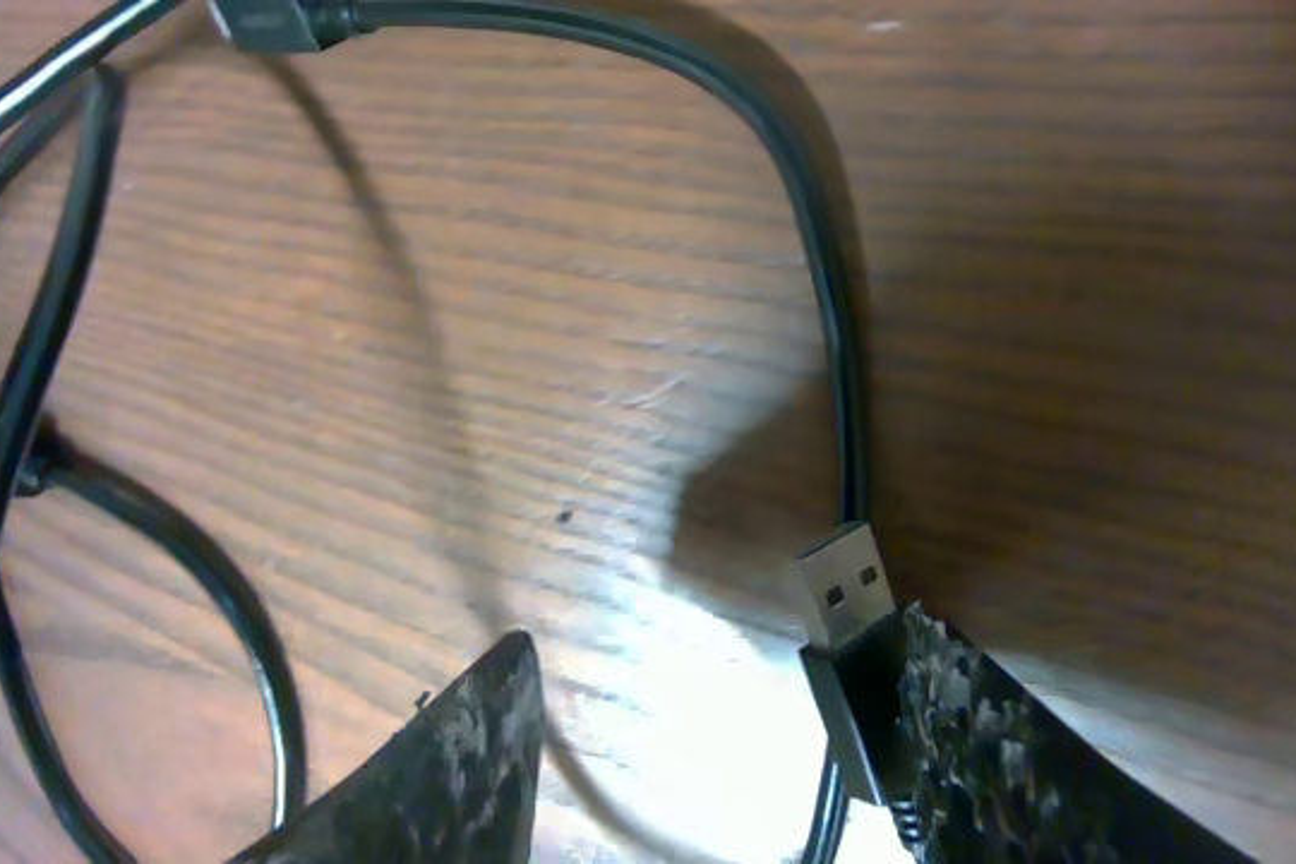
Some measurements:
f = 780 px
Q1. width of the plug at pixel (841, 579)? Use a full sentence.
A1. To fit around the plug at pixel (841, 579), the fingers should spread 1.3 centimeters.

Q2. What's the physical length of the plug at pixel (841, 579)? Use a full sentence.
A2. The actual length of the plug at pixel (841, 579) is close to 3.7 centimeters.

